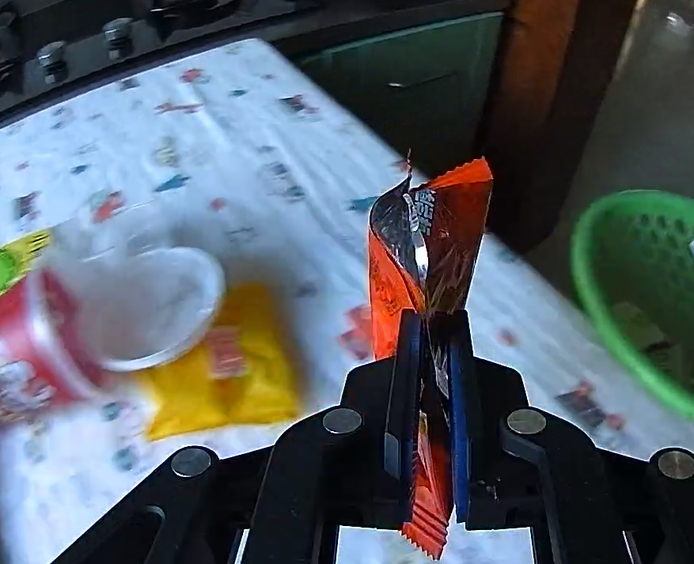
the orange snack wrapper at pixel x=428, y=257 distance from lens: 4.2in
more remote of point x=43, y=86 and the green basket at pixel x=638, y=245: point x=43, y=86
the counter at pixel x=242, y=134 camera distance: 16.9in
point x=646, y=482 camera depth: 2.4in
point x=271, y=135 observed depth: 16.9in
